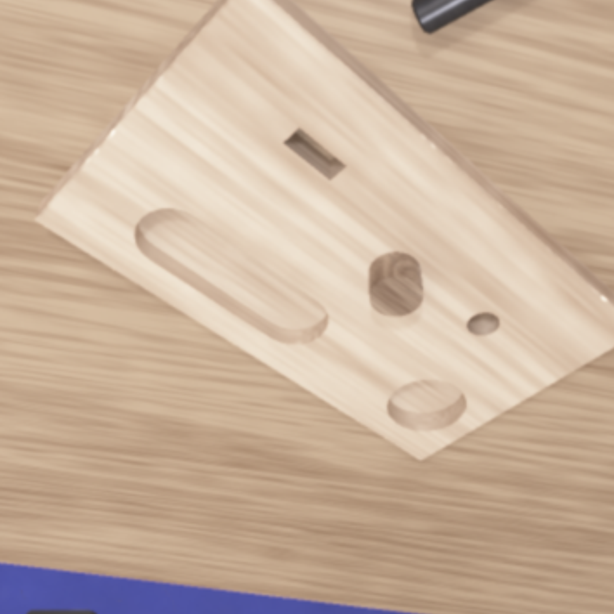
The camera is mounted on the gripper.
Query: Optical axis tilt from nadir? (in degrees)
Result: 43
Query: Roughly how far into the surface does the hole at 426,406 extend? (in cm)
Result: 0.7
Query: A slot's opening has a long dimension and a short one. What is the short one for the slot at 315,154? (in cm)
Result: 0.5
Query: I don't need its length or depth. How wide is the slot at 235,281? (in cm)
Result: 1.8
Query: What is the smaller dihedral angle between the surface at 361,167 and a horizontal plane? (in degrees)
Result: 0
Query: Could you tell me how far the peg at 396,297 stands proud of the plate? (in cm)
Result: 0.9
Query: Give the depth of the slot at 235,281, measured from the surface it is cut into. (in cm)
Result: 0.6
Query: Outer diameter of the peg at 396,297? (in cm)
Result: 1.3
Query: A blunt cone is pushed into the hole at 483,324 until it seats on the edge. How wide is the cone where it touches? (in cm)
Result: 0.9
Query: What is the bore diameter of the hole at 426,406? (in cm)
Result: 2.3
